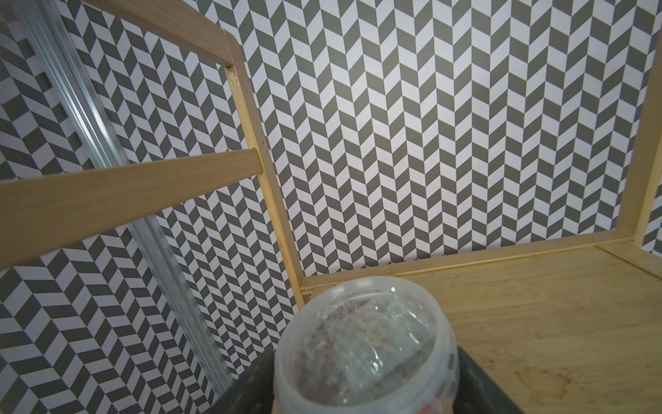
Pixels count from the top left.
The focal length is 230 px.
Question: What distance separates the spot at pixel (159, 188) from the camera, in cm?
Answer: It's 10.6 cm away.

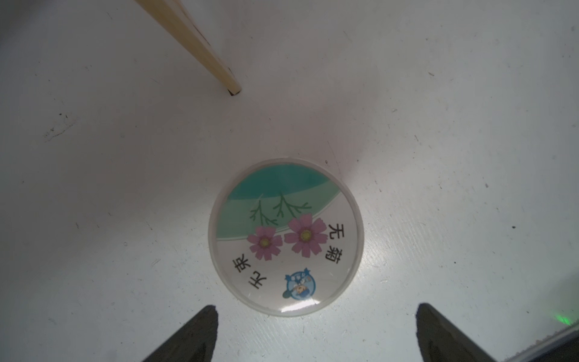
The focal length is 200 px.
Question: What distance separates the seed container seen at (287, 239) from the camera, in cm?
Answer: It's 10.4 cm away.

